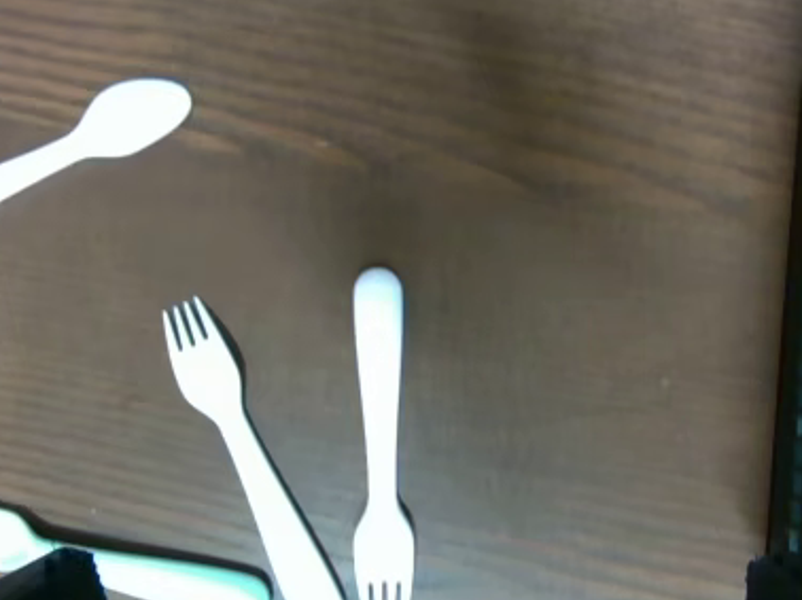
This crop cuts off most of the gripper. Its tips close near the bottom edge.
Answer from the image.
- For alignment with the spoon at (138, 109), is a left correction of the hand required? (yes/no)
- Yes.
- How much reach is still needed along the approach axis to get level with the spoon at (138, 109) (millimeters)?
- ~267 mm.
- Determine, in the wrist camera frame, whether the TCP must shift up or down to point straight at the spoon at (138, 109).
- Up.
